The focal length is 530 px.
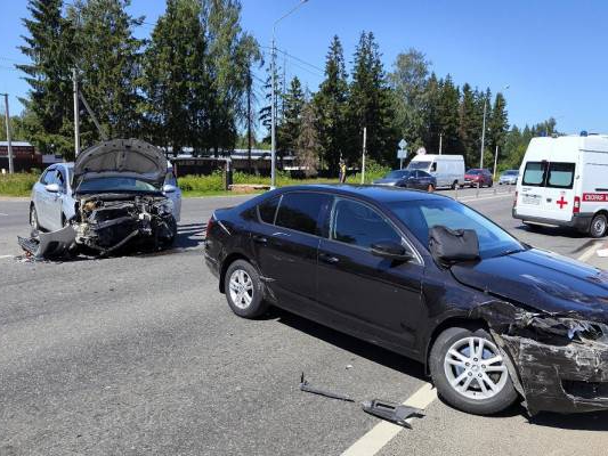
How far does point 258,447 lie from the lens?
130 inches

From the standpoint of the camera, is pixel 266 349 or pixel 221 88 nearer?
pixel 266 349

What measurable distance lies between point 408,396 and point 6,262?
25.3ft

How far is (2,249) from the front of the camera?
414 inches

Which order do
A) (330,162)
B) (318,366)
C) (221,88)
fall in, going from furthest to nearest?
(330,162), (221,88), (318,366)

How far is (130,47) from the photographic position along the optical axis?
4785 cm

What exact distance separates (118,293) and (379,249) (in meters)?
4.20

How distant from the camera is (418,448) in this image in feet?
11.0

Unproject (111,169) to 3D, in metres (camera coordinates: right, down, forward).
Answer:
(-3.59, -1.10, 10.04)

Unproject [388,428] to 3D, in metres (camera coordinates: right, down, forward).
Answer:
(0.57, 1.35, 3.61)

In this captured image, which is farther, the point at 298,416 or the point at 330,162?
the point at 330,162

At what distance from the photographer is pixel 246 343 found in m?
5.20

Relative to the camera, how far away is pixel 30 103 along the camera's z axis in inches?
1889

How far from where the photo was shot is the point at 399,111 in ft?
243

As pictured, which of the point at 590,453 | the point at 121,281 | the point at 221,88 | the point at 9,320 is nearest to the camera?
the point at 590,453

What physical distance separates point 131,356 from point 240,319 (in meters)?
1.43

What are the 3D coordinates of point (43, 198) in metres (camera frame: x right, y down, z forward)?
(-5.39, -0.60, 11.19)

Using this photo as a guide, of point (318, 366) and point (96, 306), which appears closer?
point (318, 366)

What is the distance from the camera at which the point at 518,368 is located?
3533mm

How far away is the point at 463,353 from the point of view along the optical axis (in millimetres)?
3874

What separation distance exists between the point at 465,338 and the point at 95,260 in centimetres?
731

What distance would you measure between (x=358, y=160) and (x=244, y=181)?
28.6 meters

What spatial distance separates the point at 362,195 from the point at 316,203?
537 millimetres
